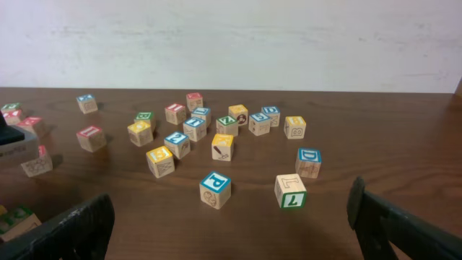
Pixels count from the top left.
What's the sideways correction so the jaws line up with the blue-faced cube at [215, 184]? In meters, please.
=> 0.017 m left
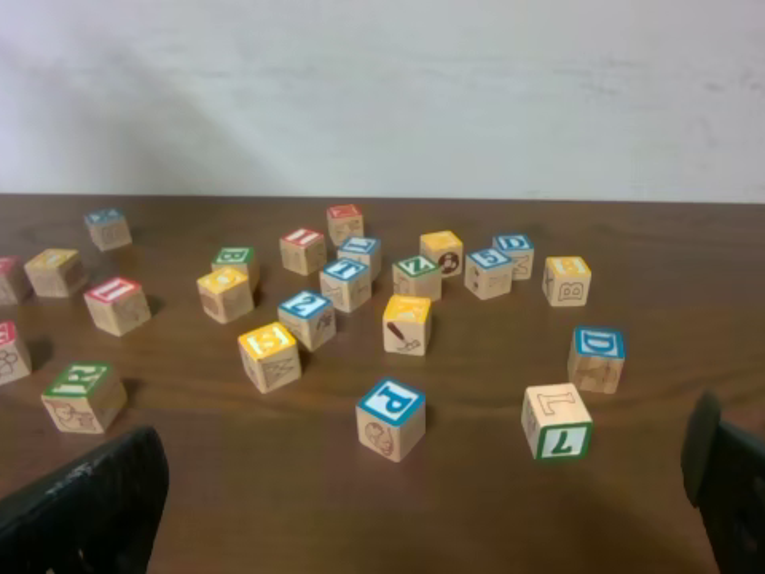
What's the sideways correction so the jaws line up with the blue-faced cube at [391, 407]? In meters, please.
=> 0.017 m left
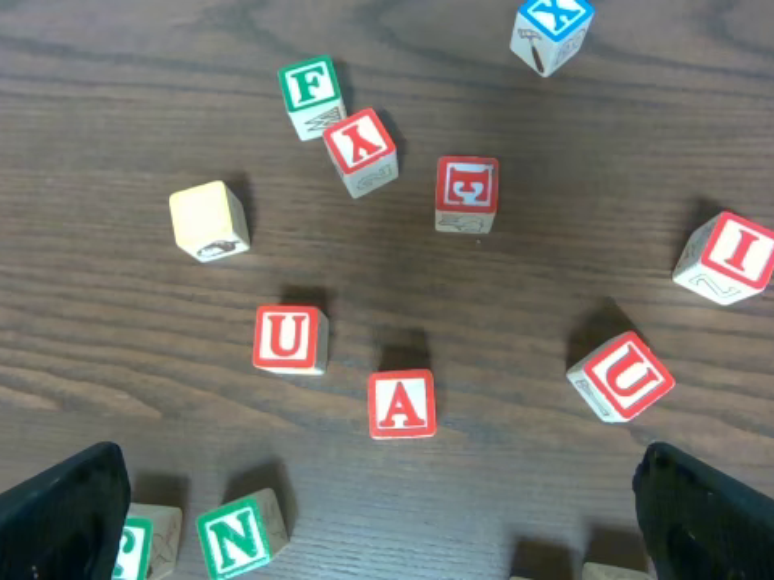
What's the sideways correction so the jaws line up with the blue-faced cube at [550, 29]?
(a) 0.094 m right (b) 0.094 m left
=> a
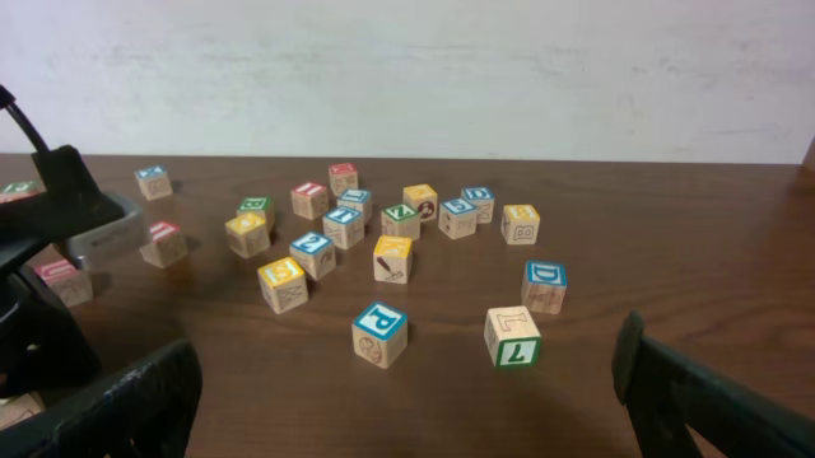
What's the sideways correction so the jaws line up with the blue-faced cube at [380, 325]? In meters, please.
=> 0.017 m left
